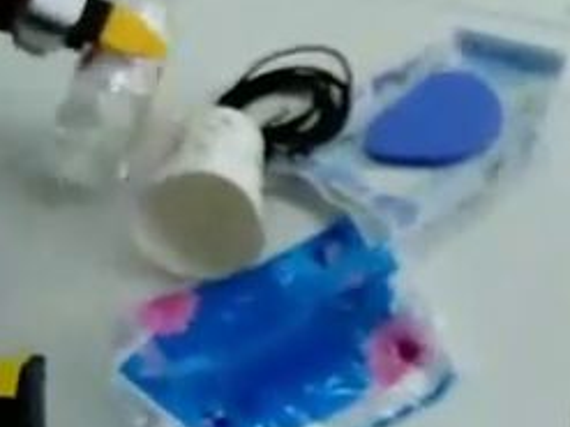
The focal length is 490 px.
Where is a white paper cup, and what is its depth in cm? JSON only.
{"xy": [206, 192], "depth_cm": 22.9}
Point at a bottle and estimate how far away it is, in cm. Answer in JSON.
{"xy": [102, 102], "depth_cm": 28.7}
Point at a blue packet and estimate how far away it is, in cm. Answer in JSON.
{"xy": [282, 361], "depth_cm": 19.3}
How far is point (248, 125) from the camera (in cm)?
28.4
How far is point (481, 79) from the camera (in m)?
0.341
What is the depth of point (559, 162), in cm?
28.6
